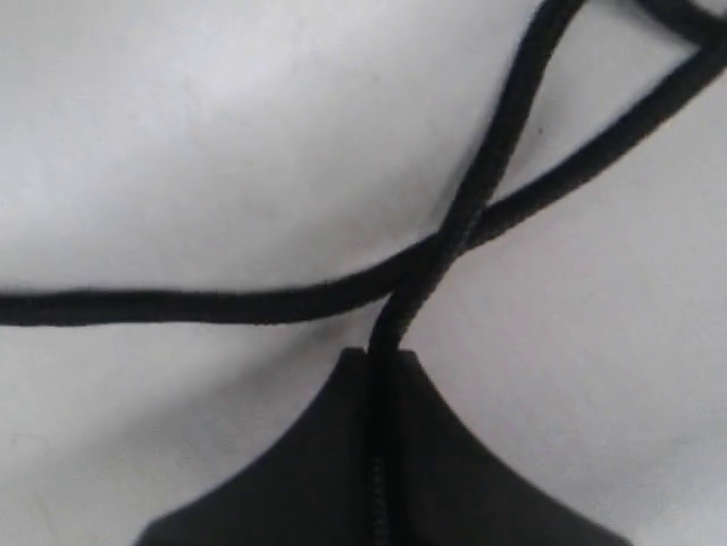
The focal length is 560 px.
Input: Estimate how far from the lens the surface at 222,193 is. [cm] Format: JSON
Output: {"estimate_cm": 12.1}
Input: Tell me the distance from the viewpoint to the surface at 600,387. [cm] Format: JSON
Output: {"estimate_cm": 14.0}
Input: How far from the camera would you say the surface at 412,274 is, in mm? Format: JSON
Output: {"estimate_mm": 126}
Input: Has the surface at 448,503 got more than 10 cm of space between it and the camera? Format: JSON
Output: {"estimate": false}
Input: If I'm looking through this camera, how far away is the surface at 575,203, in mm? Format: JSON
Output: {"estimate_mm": 130}
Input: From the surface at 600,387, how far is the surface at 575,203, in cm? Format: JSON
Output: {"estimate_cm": 4.7}
